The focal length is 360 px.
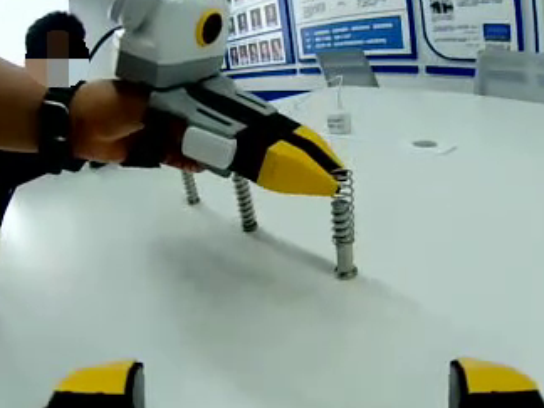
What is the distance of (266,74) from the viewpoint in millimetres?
3393

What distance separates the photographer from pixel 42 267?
12.48 inches

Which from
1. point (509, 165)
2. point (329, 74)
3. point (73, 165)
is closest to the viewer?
point (73, 165)

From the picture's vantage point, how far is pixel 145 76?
20.6 cm

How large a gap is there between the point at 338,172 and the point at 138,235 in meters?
0.234

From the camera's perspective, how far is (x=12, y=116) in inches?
8.39

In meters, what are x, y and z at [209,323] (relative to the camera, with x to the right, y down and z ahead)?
(-0.042, 0.079, 0.223)

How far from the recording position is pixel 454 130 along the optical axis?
0.565 m

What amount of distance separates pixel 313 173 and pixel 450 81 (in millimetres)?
2227

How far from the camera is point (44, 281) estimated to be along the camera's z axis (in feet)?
0.961

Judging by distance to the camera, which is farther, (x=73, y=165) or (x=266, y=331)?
(x=73, y=165)

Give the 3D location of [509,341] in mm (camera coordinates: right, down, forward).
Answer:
(134, 80, 158)

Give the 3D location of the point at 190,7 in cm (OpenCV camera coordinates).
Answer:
(-5.3, -12.2, 19.4)

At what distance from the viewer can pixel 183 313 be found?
0.770ft

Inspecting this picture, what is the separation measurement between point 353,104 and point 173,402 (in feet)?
2.751

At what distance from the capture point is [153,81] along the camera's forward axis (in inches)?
8.10

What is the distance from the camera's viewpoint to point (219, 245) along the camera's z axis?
0.316 metres

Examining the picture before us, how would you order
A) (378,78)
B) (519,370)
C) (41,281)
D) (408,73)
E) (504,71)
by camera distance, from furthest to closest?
(378,78), (408,73), (504,71), (41,281), (519,370)

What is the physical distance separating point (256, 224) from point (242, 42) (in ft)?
11.800

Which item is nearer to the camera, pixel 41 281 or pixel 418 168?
pixel 41 281

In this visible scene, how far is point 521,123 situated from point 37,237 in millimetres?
848

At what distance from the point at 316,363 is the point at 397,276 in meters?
0.093

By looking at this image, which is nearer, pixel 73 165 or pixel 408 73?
pixel 73 165
